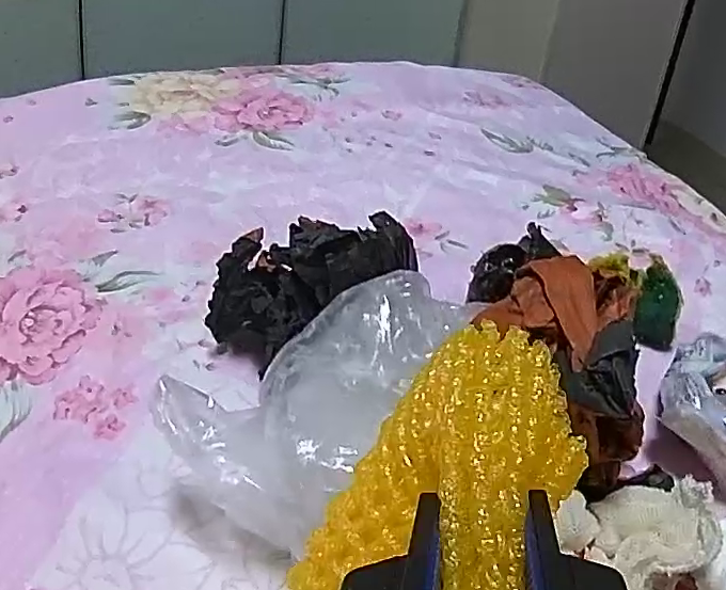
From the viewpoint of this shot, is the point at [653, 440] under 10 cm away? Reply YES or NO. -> NO
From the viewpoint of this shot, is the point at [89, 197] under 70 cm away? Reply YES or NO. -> YES
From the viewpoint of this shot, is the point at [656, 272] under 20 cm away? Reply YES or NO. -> NO
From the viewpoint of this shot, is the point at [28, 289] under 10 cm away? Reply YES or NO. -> NO
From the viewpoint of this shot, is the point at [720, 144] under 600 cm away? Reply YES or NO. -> YES
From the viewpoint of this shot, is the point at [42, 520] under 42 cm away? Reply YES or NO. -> YES
